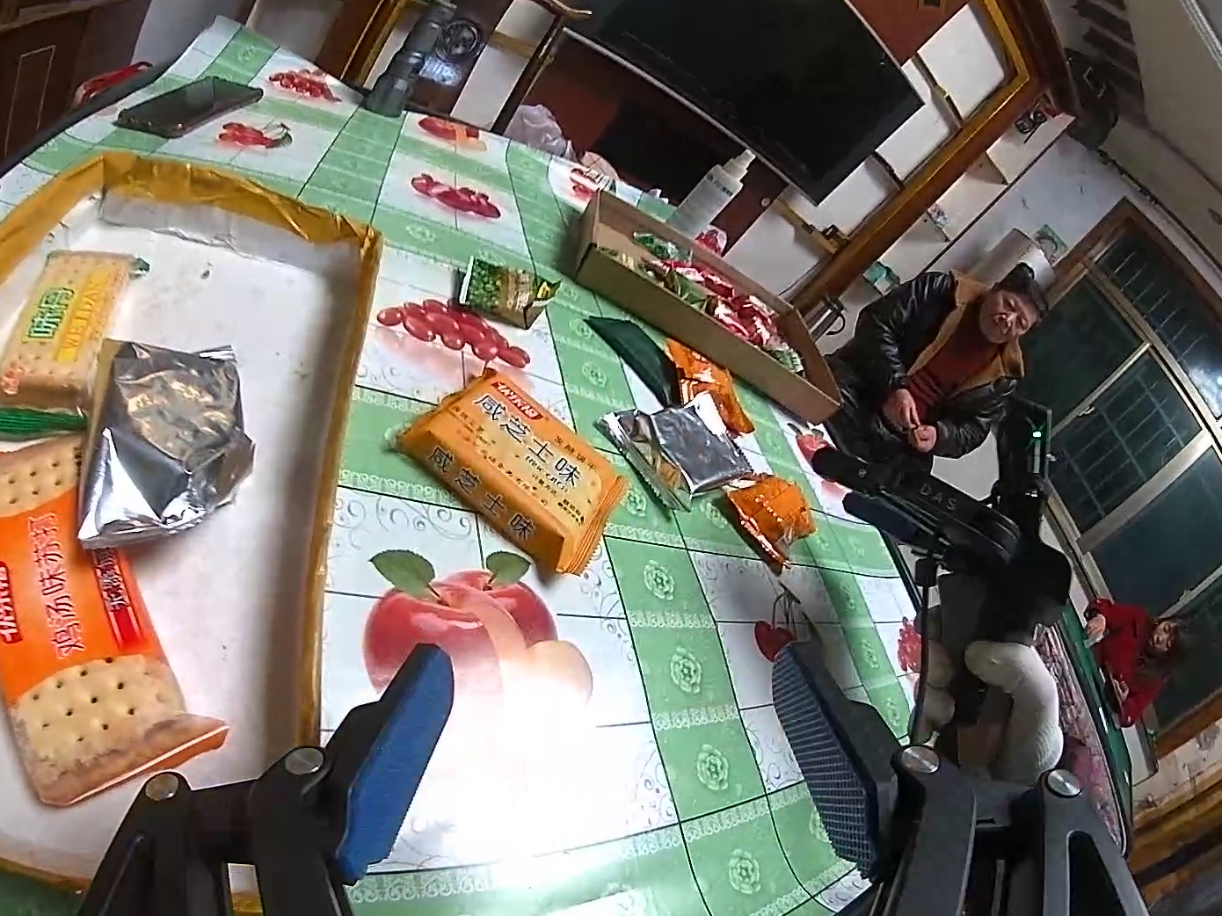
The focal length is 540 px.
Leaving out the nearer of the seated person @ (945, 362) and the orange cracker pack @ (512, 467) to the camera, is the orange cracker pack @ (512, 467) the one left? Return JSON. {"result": "no"}
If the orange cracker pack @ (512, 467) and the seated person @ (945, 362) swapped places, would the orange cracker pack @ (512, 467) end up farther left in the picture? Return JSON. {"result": "no"}
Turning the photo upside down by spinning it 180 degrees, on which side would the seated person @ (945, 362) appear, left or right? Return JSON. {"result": "left"}
